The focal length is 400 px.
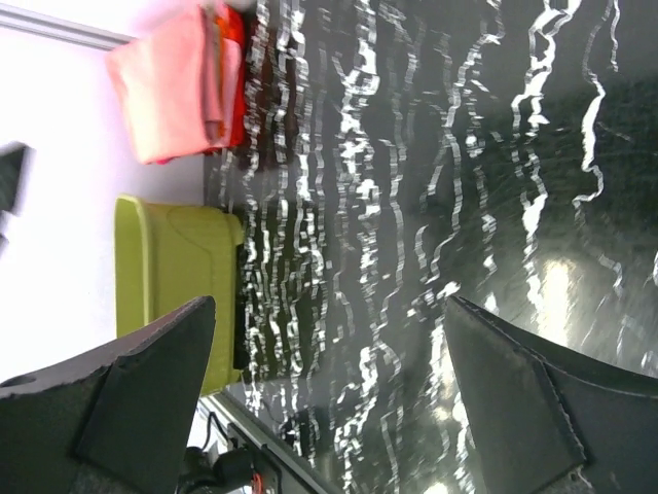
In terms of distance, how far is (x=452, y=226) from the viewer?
0.362m

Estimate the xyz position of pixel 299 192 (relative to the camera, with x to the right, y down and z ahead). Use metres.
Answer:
(-0.046, -0.081, 0.561)

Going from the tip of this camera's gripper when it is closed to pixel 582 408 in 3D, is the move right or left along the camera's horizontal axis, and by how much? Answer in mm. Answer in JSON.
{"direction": "right", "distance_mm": 44}

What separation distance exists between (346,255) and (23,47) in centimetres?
71.0

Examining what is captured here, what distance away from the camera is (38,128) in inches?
28.81

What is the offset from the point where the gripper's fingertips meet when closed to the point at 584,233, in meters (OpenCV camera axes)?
(0.175, -0.032, 0.126)

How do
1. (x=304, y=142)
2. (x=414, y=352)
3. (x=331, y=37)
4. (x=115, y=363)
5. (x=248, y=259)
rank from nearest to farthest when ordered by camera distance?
(x=115, y=363) < (x=414, y=352) < (x=331, y=37) < (x=304, y=142) < (x=248, y=259)

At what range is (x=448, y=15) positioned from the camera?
0.355 meters

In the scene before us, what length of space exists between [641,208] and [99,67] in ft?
2.962

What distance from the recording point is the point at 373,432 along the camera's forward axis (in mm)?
459

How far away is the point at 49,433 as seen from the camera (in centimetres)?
6.2

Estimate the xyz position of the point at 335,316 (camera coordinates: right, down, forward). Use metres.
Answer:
(0.003, 0.081, 0.506)

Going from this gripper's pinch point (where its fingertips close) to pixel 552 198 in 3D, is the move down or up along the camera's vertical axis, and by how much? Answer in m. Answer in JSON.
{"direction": "up", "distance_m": 0.058}

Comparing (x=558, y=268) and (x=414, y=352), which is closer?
(x=558, y=268)

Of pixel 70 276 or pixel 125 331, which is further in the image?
pixel 125 331

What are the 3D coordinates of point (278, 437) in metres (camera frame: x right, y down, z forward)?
(-0.088, 0.297, 0.638)

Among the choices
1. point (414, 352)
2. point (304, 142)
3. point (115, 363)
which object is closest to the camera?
point (115, 363)

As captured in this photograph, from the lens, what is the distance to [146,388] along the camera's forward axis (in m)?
0.094

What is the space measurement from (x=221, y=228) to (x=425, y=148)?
0.420m

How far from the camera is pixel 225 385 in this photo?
29.39 inches

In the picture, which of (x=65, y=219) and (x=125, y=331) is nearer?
(x=65, y=219)

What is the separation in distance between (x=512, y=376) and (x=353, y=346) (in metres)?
0.398

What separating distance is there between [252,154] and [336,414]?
42.7 cm

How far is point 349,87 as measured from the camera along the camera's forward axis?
468mm

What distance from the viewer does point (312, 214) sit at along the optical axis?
1.771 feet

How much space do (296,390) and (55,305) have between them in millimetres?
530

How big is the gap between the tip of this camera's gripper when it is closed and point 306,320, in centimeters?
41.9
